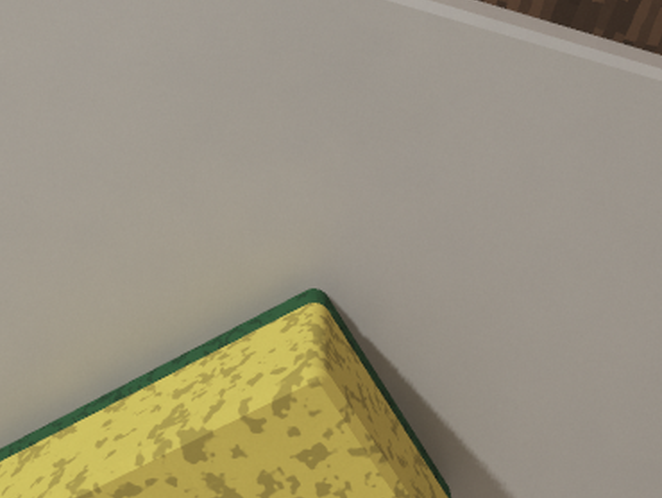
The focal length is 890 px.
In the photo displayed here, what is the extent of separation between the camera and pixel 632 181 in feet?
0.623

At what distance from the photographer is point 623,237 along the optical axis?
0.195m

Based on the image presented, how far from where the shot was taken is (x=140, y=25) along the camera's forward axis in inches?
6.90

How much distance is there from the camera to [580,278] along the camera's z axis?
0.199m

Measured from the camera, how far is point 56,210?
0.190m

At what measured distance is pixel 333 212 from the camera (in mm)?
191

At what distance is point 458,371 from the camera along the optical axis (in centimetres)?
20.8

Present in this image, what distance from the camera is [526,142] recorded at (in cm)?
18.6

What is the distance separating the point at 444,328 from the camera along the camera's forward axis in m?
0.203
